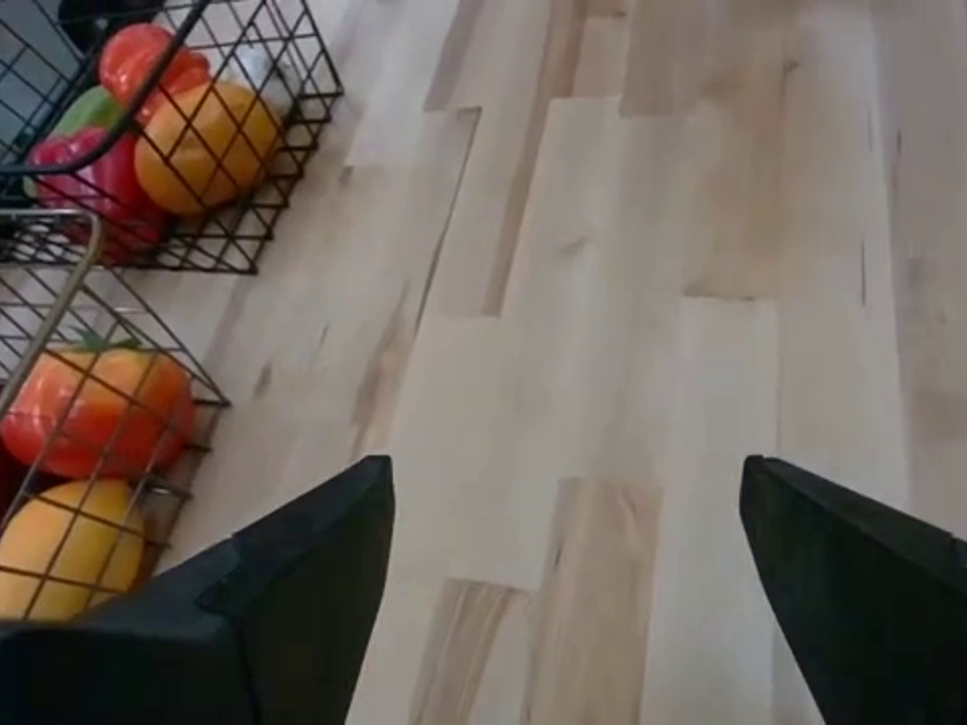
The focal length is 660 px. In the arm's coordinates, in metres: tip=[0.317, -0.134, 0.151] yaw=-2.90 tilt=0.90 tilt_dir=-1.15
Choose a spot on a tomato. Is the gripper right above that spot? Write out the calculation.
Tomato: at (99, 419)
Where the gripper would land: (634, 629)
Gap right in the image: about -0.222 m
Gap up in the image: about 0.088 m
Image right, in the arm's axes = (cos(yaw), sin(yaw)) = (cos(-2.90), sin(-2.90)) = (-0.971, -0.239)
Image up, in the arm's axes = (-sin(yaw), cos(yaw)) = (0.239, -0.971)
Move = gap right * image right + gap up * image up = -0.222 * (-0.971, -0.239) + 0.088 * (0.239, -0.971) = (0.237, -0.032) m
Goal = tip + move = (0.317, -0.134) + (0.237, -0.032) = (0.554, -0.166) m
Distance to move = sqrt(0.237^2 + (-0.032)^2) = 0.239 m
Lined up (within 0.02 m)? 0.239 >= 0.02, so no
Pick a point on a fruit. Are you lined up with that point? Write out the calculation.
Fruit: at (91, 554)
Where the gripper would land: (634, 629)
Gap right in the image: about -0.228 m
Gap up in the image: about 0.035 m
Image right, in the arm's axes = (cos(yaw), sin(yaw)) = (cos(-2.90), sin(-2.90)) = (-0.971, -0.239)
Image up, in the arm's axes = (-sin(yaw), cos(yaw)) = (0.239, -0.971)
Move = gap right * image right + gap up * image up = -0.228 * (-0.971, -0.239) + 0.035 * (0.239, -0.971) = (0.230, 0.021) m
Goal = tip + move = (0.317, -0.134) + (0.230, 0.021) = (0.547, -0.113) m
Distance to move = sqrt(0.230^2 + 0.021^2) = 0.231 m
Lined up (within 0.02 m)? 0.231 >= 0.02, so no
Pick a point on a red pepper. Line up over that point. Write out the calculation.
Red pepper: at (135, 224)
Where the gripper would land: (634, 629)
Gap right in the image: about -0.281 m
Gap up in the image: about 0.243 m
Image right, in the arm's axes = (cos(yaw), sin(yaw)) = (cos(-2.90), sin(-2.90)) = (-0.971, -0.239)
Image up, in the arm's axes = (-sin(yaw), cos(yaw)) = (0.239, -0.971)
Move = gap right * image right + gap up * image up = -0.281 * (-0.971, -0.239) + 0.243 * (0.239, -0.971) = (0.331, -0.169) m
Goal = tip + move = (0.317, -0.134) + (0.331, -0.169) = (0.648, -0.303) m
Distance to move = sqrt(0.331^2 + (-0.169)^2) = 0.372 m
Lined up before the move (within 0.02 m)? 0.372 >= 0.02, so no
